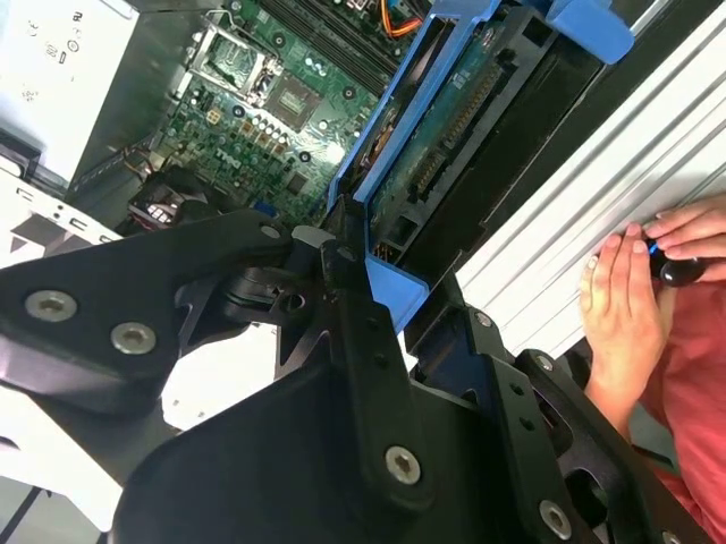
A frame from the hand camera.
1. ok so the spot at pixel (359, 517) and the spot at pixel (509, 309), which one is further away from the camera in this shot
Options: the spot at pixel (509, 309) | the spot at pixel (359, 517)
the spot at pixel (509, 309)
2. ok so the spot at pixel (290, 476) and the spot at pixel (513, 249), which one is further away from the camera in this shot
Options: the spot at pixel (513, 249) | the spot at pixel (290, 476)
the spot at pixel (513, 249)
3. ok so the spot at pixel (326, 50) and the spot at pixel (556, 493), which one is further away from the camera in this shot
Options: the spot at pixel (326, 50) | the spot at pixel (556, 493)
the spot at pixel (326, 50)
4. Tell me the distance from the viewpoint to the spot at pixel (598, 258).
Options: 157 mm | 510 mm | 282 mm | 87 mm
510 mm
5. Find the distance between the spot at pixel (326, 50) and the spot at pixel (598, 258).
Options: 233 mm | 370 mm
370 mm
